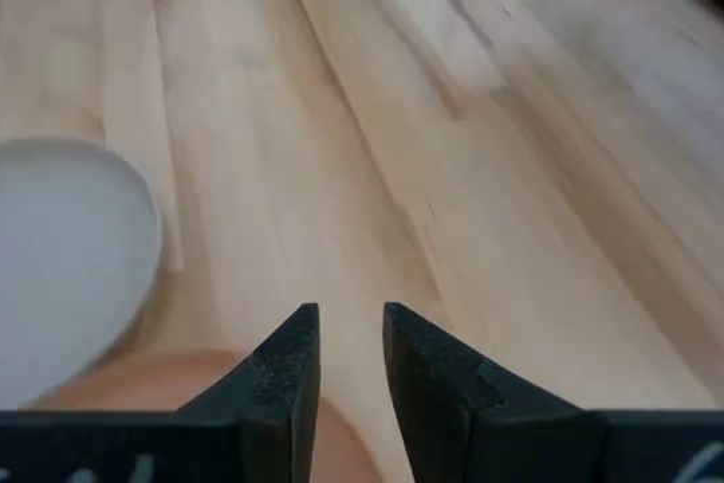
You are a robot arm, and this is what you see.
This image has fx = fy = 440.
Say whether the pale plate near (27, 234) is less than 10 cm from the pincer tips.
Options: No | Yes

No

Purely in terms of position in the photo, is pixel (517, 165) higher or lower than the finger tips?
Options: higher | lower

higher

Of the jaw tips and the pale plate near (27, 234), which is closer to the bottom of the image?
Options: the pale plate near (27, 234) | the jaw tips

the jaw tips

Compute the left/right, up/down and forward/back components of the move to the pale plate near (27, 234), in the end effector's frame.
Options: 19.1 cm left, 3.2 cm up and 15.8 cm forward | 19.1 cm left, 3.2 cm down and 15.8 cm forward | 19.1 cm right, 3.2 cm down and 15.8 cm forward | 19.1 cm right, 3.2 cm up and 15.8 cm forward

19.1 cm left, 3.2 cm down and 15.8 cm forward

